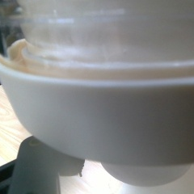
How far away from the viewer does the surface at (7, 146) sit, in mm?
Estimated at 316 mm.
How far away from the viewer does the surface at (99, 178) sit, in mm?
Estimated at 227 mm.
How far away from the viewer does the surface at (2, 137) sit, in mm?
Estimated at 342 mm.
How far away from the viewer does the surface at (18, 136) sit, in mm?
Estimated at 339 mm.
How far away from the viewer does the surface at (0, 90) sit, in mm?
Estimated at 557 mm.
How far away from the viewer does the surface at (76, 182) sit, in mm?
Estimated at 227 mm.
